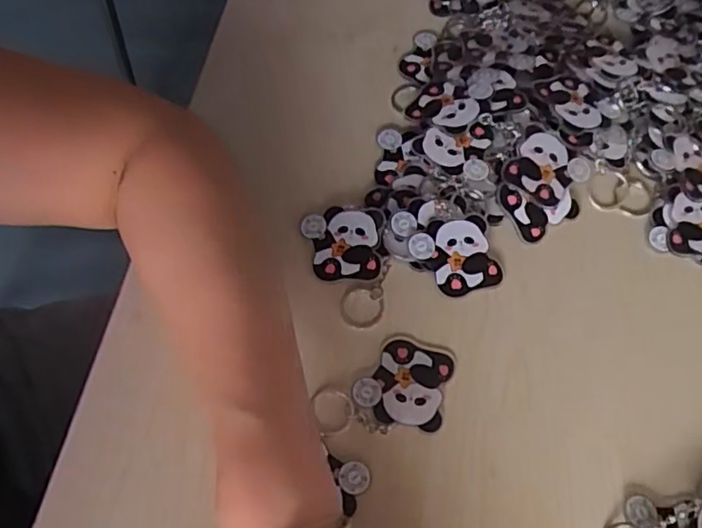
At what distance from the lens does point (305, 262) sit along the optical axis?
352 millimetres

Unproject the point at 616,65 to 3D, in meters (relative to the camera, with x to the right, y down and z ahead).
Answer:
(0.179, -0.133, 0.395)

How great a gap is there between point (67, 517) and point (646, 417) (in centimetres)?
30.1

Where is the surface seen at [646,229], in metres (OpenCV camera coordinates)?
(0.184, -0.022, 0.365)

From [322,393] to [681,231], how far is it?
0.242 meters

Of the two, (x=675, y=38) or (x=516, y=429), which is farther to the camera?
(x=675, y=38)

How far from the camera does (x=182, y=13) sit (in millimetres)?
1295

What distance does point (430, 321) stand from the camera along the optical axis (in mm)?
337

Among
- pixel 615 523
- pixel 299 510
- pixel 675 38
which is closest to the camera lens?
pixel 299 510

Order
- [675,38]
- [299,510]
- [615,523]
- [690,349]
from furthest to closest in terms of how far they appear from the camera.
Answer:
[675,38] > [690,349] > [615,523] > [299,510]

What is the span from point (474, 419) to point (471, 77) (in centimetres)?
22.1

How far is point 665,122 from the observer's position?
0.382 meters

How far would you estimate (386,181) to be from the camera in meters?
0.374

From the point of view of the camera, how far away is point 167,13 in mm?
1300

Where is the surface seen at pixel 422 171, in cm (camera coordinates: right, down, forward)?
(4.6, -6.0, 37.8)

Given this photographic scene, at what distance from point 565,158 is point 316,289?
17.6 centimetres

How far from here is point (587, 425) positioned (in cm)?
31.5

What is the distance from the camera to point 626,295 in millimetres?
347

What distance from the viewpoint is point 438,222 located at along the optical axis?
1.163 ft

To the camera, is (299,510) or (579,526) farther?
(579,526)

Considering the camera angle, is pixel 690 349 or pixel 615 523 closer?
pixel 615 523

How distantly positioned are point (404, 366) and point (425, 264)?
6.3cm

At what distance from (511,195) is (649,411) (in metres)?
0.144
